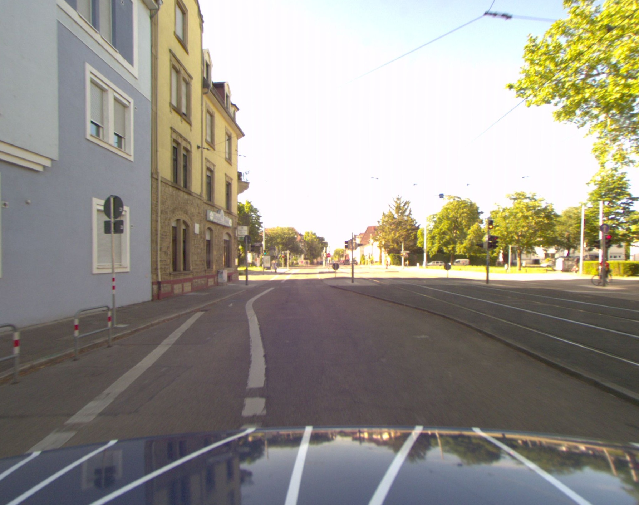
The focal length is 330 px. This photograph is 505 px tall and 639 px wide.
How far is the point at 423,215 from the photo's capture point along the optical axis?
192ft

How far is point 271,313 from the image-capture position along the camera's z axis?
10.7m

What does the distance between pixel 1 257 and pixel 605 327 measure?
44.3 feet

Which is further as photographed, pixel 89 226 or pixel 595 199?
pixel 595 199

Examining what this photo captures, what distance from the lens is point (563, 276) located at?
28.9 metres

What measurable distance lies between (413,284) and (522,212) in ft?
73.9

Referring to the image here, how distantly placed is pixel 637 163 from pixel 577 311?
15.5 m

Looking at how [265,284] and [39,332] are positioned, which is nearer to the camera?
[39,332]

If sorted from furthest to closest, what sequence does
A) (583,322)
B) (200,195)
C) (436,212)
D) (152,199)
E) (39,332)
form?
1. (436,212)
2. (200,195)
3. (152,199)
4. (583,322)
5. (39,332)

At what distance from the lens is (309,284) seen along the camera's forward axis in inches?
882

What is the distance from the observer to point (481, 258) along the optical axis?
75.8 m

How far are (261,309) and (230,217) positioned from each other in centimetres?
1302

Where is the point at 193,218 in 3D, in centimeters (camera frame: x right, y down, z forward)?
(-650, -172, 1647)

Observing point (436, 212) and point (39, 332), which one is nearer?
point (39, 332)

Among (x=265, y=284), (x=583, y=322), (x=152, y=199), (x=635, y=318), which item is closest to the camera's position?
(x=583, y=322)

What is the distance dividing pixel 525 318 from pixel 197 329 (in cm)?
853

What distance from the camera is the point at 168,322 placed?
9.21m

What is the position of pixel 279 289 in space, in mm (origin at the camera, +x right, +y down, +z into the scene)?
(-2438, 2204, 19278)

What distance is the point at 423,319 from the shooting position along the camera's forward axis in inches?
348

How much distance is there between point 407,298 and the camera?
12947 millimetres

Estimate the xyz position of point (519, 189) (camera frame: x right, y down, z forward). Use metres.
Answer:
(21.79, -6.79, 36.66)

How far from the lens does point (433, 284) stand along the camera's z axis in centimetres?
2045

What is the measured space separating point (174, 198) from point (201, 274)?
15.3 feet
